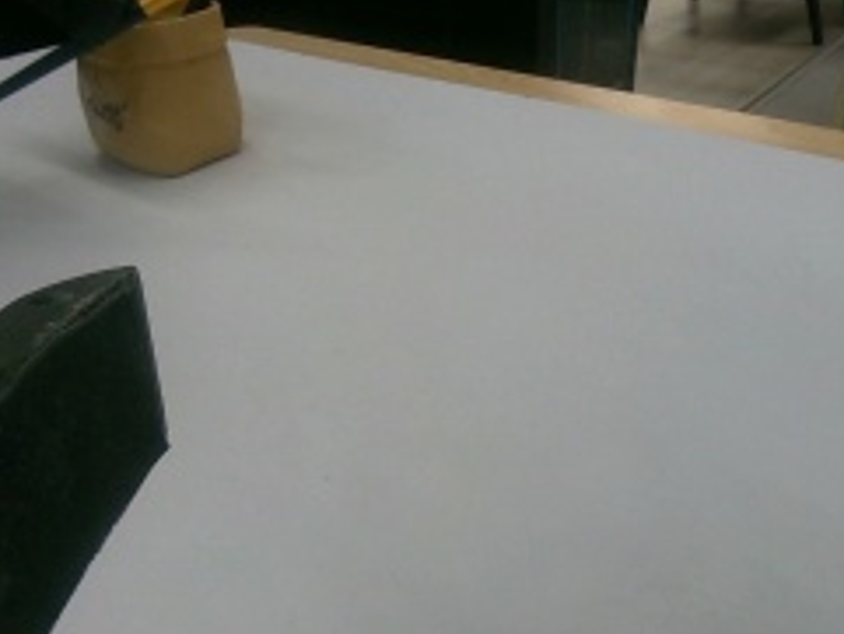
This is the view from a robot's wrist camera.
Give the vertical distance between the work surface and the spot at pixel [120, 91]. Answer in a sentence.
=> Its height is 0.046 meters.
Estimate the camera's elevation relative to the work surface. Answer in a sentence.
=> It's 0.156 meters up.
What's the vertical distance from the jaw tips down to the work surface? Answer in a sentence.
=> The tips are 0.087 meters up.
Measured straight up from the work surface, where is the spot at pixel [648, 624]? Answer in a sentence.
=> It's 0.000 meters up.
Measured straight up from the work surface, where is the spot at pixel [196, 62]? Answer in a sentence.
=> Its height is 0.056 meters.
